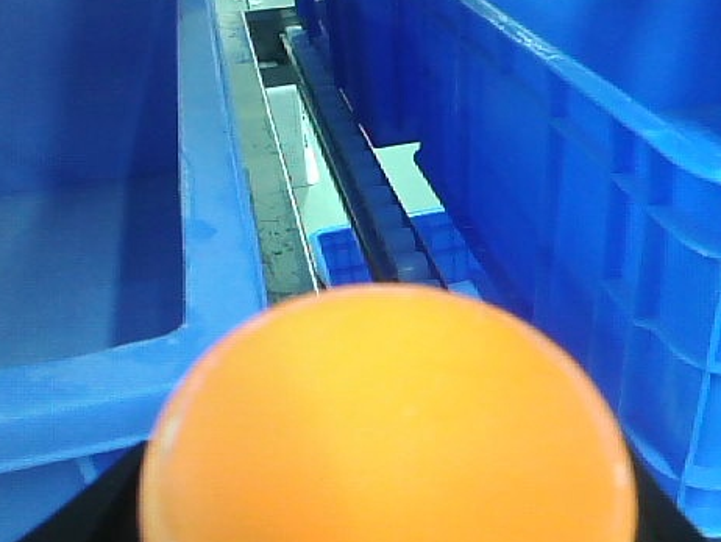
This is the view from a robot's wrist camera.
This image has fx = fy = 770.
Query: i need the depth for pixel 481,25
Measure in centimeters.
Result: 42.2 centimeters
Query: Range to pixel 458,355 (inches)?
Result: 3.5 inches
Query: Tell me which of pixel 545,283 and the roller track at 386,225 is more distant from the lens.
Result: The roller track at 386,225
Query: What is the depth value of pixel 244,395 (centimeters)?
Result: 8.5 centimeters
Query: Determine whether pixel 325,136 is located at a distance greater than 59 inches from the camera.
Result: No
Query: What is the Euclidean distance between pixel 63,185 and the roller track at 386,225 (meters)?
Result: 0.261 meters
